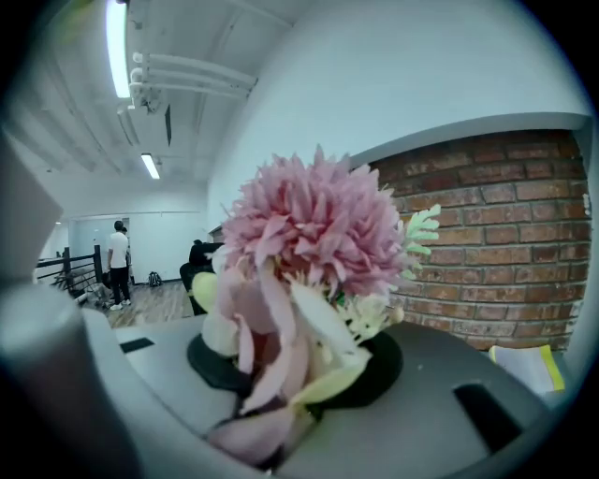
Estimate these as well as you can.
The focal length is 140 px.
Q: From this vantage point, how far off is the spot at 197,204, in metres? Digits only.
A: 3.664
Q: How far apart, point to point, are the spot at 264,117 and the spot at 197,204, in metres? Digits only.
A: 3.932
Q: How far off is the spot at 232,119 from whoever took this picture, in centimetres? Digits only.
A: 170.7
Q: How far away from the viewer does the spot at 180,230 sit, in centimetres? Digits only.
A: 335.9
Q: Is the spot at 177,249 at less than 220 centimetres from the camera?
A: no
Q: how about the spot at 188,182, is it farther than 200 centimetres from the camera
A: yes
